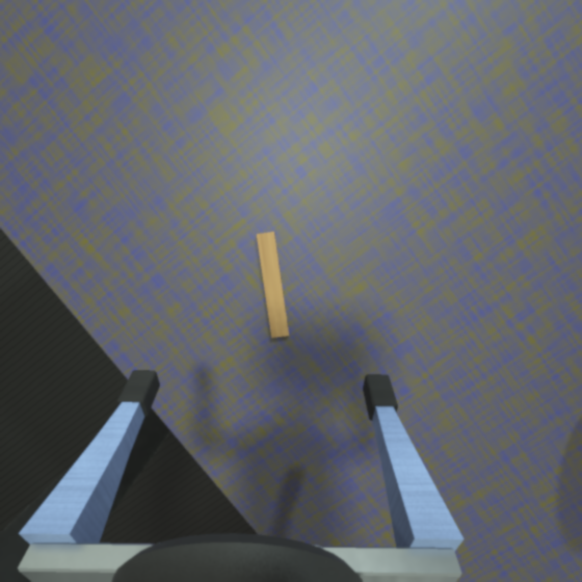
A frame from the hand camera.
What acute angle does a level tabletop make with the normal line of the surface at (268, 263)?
90°
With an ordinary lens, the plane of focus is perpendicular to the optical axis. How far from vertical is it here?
82°
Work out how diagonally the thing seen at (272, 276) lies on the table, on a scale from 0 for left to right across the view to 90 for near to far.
82°
